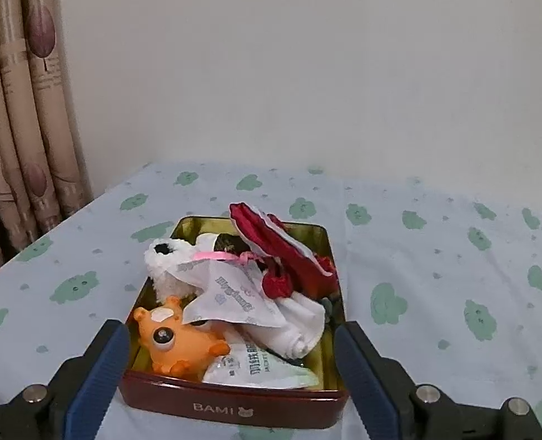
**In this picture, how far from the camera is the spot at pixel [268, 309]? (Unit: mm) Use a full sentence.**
Measured from the camera, the spot at pixel [268, 309] is 253 mm away.

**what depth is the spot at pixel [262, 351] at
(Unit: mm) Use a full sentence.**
The spot at pixel [262, 351] appears at a camera distance of 247 mm.

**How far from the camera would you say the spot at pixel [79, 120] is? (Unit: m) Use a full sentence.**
From the lens, the spot at pixel [79, 120] is about 0.753 m away.

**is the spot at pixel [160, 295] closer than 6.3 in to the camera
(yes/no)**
No

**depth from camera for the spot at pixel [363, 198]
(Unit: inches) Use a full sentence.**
Looking through the camera, the spot at pixel [363, 198] is about 23.2 in away.

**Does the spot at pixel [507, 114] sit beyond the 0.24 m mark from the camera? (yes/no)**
Yes

